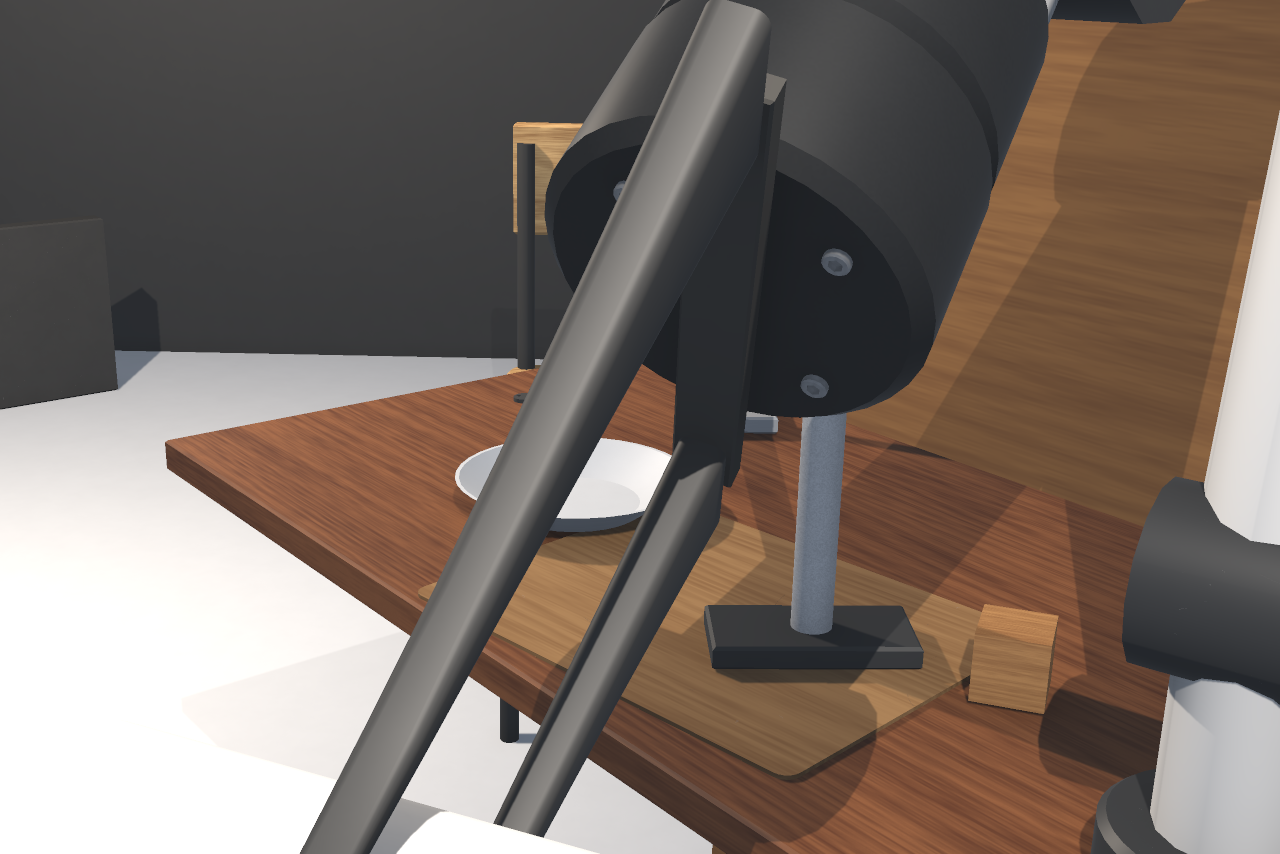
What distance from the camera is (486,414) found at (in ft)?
4.495

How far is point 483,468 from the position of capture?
1175mm

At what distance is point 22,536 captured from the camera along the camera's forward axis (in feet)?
9.606

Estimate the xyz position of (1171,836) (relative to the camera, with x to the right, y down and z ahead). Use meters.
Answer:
(0.239, 0.184, 0.684)

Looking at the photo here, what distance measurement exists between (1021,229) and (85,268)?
9.491ft

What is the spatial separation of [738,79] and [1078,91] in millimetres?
1174

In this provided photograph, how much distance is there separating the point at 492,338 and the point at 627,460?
3.006 metres

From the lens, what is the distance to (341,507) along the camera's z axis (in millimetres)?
1147

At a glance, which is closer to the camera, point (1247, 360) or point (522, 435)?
point (522, 435)

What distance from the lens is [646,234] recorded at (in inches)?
7.67

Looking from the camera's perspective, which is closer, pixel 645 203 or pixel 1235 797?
pixel 645 203

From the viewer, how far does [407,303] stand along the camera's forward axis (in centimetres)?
414.2

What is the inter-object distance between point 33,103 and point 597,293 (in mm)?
4176

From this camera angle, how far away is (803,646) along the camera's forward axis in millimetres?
903

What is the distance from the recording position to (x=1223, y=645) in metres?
0.634

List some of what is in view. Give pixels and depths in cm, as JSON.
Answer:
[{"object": "cube", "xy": [1013, 658], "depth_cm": 85.9}]

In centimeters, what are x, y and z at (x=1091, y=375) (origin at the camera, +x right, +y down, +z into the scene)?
(39.6, -4.5, 133.6)

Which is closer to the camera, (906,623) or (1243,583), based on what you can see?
(1243,583)
